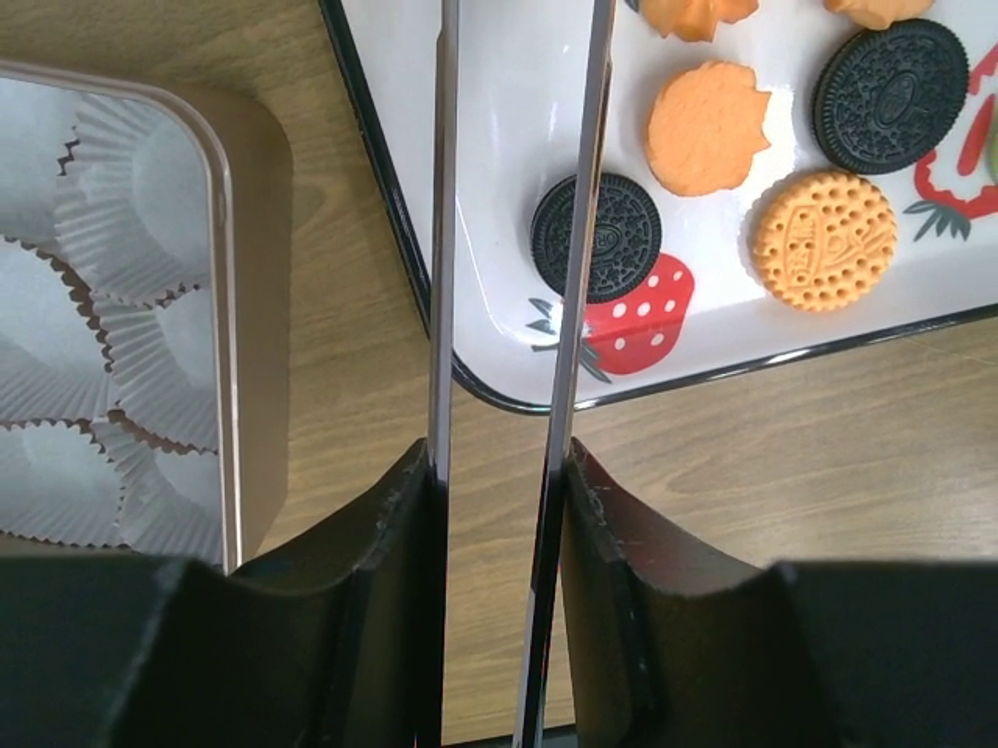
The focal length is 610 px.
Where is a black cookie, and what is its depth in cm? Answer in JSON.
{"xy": [892, 89], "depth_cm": 19.3}
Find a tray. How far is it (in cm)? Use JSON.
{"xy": [521, 45], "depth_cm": 20.0}
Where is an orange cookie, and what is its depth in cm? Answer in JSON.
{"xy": [827, 240], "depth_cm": 21.3}
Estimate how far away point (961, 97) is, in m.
0.194
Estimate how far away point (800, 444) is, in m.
0.264
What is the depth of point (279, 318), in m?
0.231
